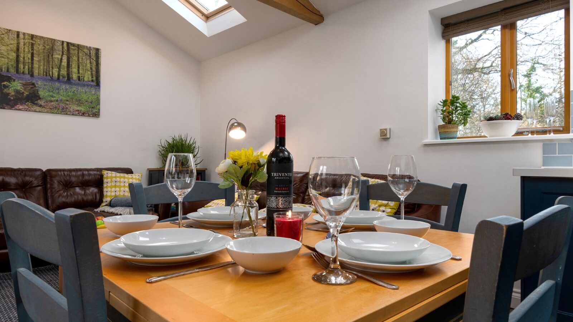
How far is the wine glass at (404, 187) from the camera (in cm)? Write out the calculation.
Opposite edges: (402, 155), (402, 219)
Actual size ≈ 19.4 cm
Size in pixels = 219 − 155 = 64 px
Focal length ≈ 360 px
Depth = focal length × actual size ÷ size in pixels = 360 × 19.4 ÷ 64 = 109.1 cm
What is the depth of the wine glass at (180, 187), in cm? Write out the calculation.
Opposite edges: (182, 153), (179, 227)
Actual size ≈ 21.0 cm
Size in pixels = √((182 − 179)² + (227 − 153)²) = 74 px
Depth = focal length × actual size ÷ size in pixels = 360 × 21.0 ÷ 74 = 102.2 cm
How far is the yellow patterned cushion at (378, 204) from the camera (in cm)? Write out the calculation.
Opposite edges: (361, 176), (393, 214)
Actual size ≈ 37.1 cm
Size in pixels = √((393 − 361)² + (214 − 176)²) = 50 px
Depth = focal length × actual size ÷ size in pixels = 360 × 37.1 ÷ 50 = 267.1 cm
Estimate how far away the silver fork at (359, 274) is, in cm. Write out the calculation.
Opposite edges: (311, 254), (397, 289)
Actual size ≈ 16.5 cm
Size in pixels = √((397 − 311)² + (289 − 254)²) = 93 px
Depth = focal length × actual size ÷ size in pixels = 360 × 16.5 ÷ 93 = 63.9 cm
